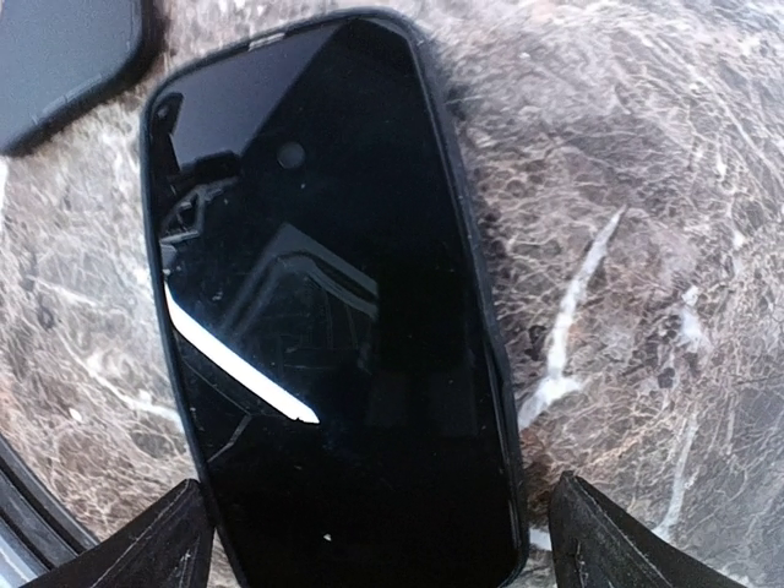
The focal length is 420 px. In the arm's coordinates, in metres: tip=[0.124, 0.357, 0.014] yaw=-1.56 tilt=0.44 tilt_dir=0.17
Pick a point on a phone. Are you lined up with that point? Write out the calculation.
Phone: at (338, 366)
Going straight down, the gripper lands at: (382, 508)
Gap right in the picture ≈ -0.010 m
Gap up in the picture ≈ 0.036 m
Picture right, in the arm's axes = (cos(yaw), sin(yaw)) = (cos(-1.56), sin(-1.56)) = (0.011, -1.000)
Picture up, in the arm's axes = (-sin(yaw), cos(yaw)) = (1.000, 0.011)
Move = gap right × picture right + gap up × picture up = -0.010 × (0.011, -1.000) + 0.036 × (1.000, 0.011) = (0.036, 0.010) m
New position = tip + move = (0.124, 0.357) + (0.036, 0.010) = (0.160, 0.367) m
Length of the move = √(0.036² + 0.010²) = 0.037 m
Lined up (within 0.02 m)? 0.037 ≥ 0.02, so no
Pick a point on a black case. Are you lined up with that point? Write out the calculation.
Black case: at (420, 43)
Going straight down, the gripper lands at: (382, 508)
Gap right in the picture ≈ 0.010 m
Gap up in the picture ≈ 0.117 m
Picture right, in the arm's axes = (cos(yaw), sin(yaw)) = (cos(-1.56), sin(-1.56)) = (0.011, -1.000)
Picture up, in the arm's axes = (-sin(yaw), cos(yaw)) = (1.000, 0.011)
Move = gap right × picture right + gap up × picture up = 0.010 × (0.011, -1.000) + 0.117 × (1.000, 0.011) = (0.117, -0.009) m
New position = tip + move = (0.124, 0.357) + (0.117, -0.009) = (0.241, 0.348) m
Length of the move = √(0.117² + (-0.009)²) = 0.117 m
Lined up (within 0.02 m)? 0.117 ≥ 0.02, so no
